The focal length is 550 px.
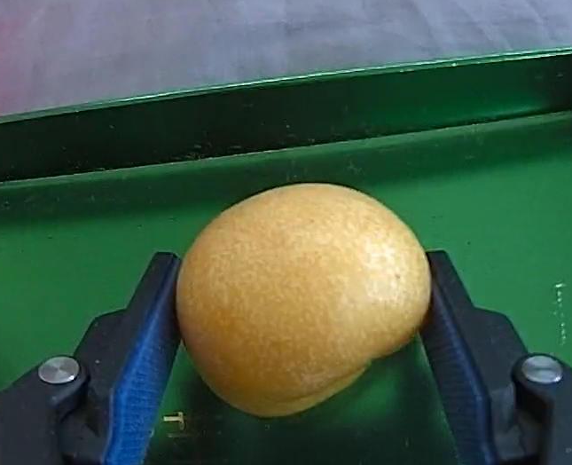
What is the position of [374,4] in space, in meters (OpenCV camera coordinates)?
(0.031, -0.077, 0.173)

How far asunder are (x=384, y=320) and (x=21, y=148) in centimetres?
11.3

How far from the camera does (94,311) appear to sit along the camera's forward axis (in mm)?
144

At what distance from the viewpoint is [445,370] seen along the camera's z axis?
0.095m

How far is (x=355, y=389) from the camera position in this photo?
13.3cm

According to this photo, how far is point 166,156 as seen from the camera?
0.509ft

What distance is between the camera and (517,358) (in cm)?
8.5

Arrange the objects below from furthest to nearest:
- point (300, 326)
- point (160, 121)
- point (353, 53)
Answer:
point (353, 53) > point (160, 121) > point (300, 326)

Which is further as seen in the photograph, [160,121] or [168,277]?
[160,121]

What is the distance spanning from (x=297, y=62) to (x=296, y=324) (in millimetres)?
98

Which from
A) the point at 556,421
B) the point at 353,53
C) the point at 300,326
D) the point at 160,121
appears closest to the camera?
the point at 556,421

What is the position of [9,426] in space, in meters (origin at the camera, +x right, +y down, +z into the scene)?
(-0.040, 0.030, 0.070)

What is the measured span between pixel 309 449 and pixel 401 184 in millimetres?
76

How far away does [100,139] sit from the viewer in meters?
0.145

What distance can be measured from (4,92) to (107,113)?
6.4cm

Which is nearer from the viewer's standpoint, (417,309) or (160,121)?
(417,309)

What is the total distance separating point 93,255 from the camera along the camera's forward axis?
150 mm

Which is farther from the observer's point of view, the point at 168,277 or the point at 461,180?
the point at 461,180

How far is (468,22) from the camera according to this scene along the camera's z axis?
6.61 inches

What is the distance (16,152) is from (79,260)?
0.121ft

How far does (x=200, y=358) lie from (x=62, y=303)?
6.2 cm

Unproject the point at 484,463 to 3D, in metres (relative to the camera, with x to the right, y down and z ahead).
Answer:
(0.028, 0.035, 0.072)

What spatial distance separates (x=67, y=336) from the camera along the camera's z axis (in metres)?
0.142
